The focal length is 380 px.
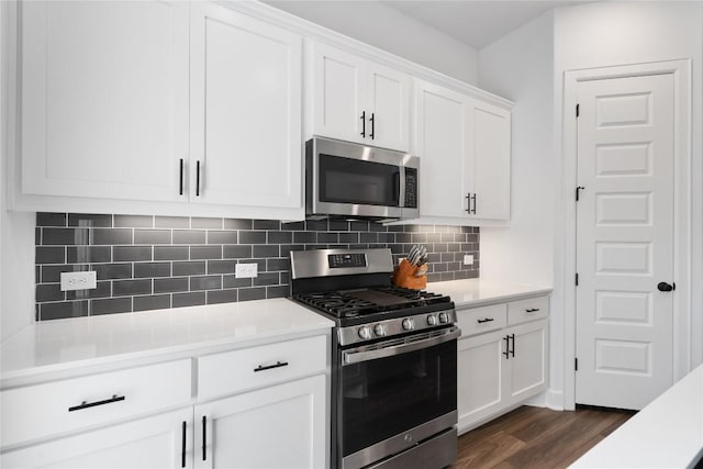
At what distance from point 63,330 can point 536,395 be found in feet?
10.2

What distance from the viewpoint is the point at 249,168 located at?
186 centimetres

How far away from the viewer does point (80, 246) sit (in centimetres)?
172

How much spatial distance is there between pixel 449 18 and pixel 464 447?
3.15m

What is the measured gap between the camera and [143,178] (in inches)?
62.9

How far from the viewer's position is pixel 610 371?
9.47 feet

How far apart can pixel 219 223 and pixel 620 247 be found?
9.26 feet

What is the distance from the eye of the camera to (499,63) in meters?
3.38

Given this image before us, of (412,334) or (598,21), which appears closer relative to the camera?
(412,334)

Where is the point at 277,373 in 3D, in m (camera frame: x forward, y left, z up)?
(1.59, 0.31, -0.58)

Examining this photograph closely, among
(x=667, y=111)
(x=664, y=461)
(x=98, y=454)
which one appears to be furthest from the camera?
(x=667, y=111)

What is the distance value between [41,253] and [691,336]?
153 inches

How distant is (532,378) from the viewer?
285cm

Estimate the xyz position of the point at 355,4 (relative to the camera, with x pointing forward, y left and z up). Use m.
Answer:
(2.71, -0.03, 1.62)

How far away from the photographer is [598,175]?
9.53 feet

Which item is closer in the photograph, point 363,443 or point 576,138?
point 363,443

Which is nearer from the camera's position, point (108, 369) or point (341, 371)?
point (108, 369)

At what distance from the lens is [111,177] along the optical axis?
60.3 inches

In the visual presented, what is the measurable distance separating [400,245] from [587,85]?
188 centimetres

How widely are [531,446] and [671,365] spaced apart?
126 centimetres

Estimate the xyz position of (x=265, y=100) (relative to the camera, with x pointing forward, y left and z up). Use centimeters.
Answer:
(189, 42, 66)

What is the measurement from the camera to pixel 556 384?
297cm

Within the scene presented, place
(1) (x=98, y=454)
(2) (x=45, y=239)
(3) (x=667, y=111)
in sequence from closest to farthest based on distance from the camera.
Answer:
(1) (x=98, y=454), (2) (x=45, y=239), (3) (x=667, y=111)
